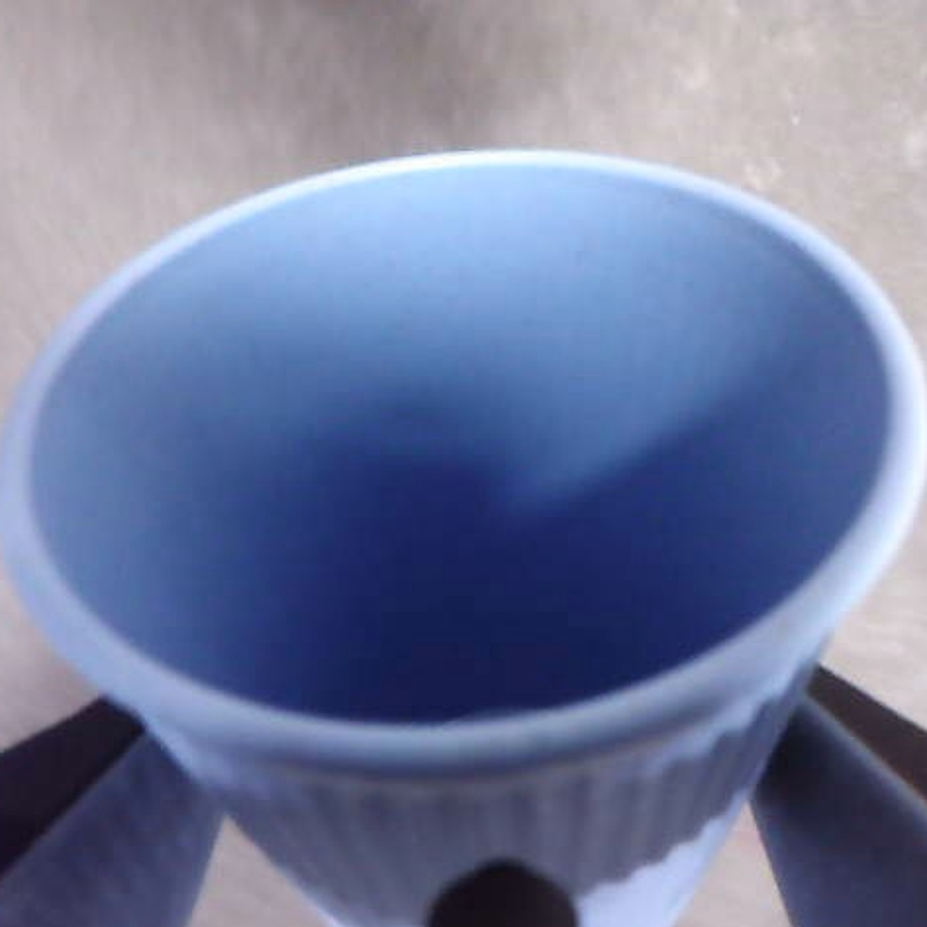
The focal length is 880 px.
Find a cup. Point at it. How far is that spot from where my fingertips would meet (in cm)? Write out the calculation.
Where the fingertips would meet: pixel (489, 638), depth ≈ 13.4 cm
Cup: pixel (463, 490), depth ≈ 12.9 cm
Ahead = object depth − fingertip depth = 12.9 − 13.4 = -0.5 cm
Right of the fingertips ≈ -0.4 cm
Down from the fingertips ≈ -2.2 cm
Distance = √(ahead² + right² + down²) = √((-0.5)² + (-0.4)² + (-2.2)²) = 2.3 cm
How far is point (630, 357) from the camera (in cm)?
11.1
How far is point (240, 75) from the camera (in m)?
0.18
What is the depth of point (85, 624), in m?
0.06
